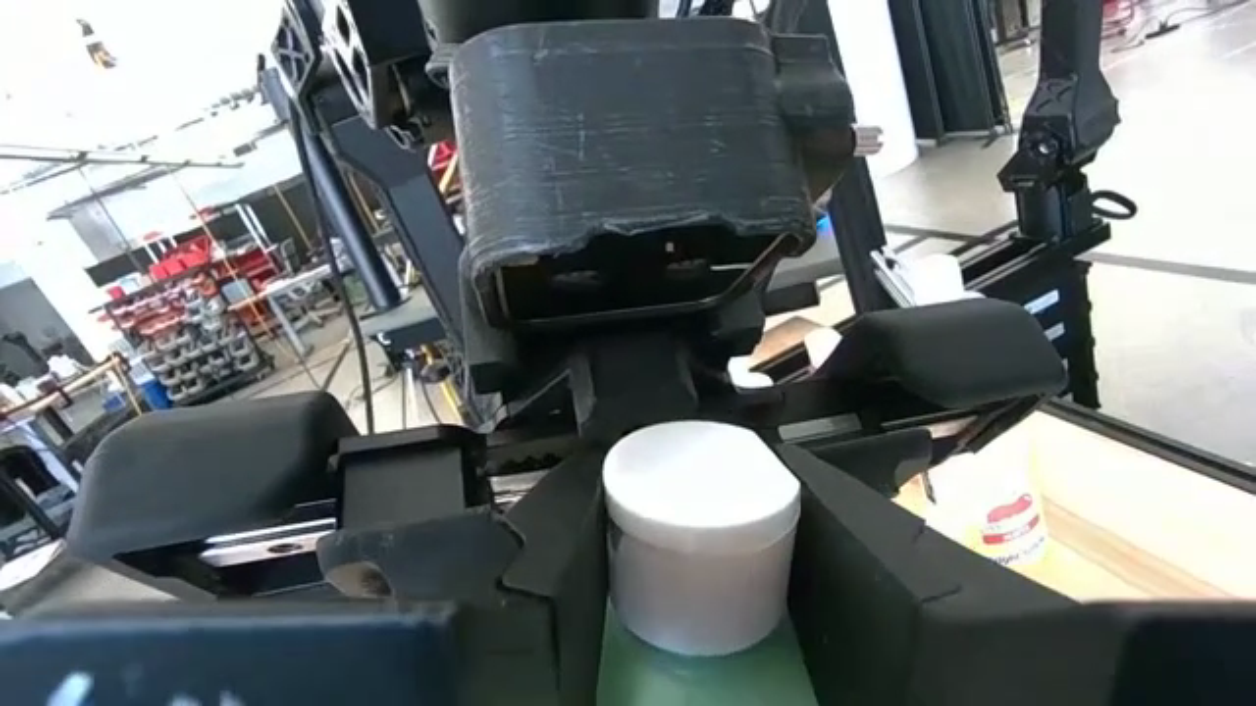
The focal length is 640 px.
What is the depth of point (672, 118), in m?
0.08
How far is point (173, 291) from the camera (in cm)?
472.3
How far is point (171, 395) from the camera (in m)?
4.84
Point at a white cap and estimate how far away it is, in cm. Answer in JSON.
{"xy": [699, 483], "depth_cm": 8.8}
